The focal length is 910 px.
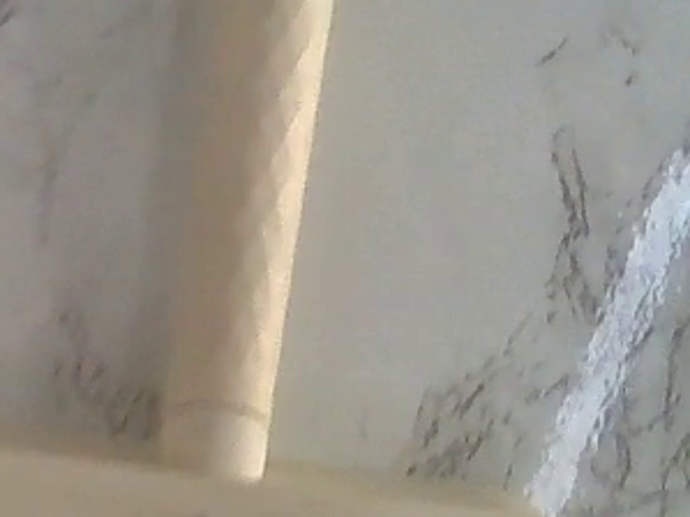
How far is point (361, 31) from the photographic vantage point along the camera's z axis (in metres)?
0.18

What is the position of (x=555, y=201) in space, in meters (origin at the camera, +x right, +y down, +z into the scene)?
(0.040, -0.011, 0.185)

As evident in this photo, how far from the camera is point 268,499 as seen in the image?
0.16m

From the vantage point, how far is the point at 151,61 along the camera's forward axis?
0.573 ft

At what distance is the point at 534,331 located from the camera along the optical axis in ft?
0.60

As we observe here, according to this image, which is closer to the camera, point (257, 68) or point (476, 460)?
point (257, 68)

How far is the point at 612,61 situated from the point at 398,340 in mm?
69

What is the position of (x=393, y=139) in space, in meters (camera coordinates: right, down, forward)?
(0.009, -0.023, 0.181)

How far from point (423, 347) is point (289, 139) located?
50 millimetres

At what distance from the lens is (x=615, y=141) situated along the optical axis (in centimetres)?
18.7

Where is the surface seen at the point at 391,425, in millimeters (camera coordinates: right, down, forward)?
(9, 33, 180)

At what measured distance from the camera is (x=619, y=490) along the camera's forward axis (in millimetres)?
186

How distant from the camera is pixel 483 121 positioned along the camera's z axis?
0.18 m

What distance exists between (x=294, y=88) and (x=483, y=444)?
79 mm

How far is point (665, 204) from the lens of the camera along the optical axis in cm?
18.8

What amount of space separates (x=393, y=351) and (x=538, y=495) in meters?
0.04

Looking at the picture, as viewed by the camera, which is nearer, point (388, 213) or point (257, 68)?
point (257, 68)

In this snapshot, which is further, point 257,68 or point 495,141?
point 495,141

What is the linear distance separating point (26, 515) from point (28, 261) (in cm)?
4.9

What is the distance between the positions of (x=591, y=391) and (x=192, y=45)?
4.08 inches

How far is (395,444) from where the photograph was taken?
0.18 m
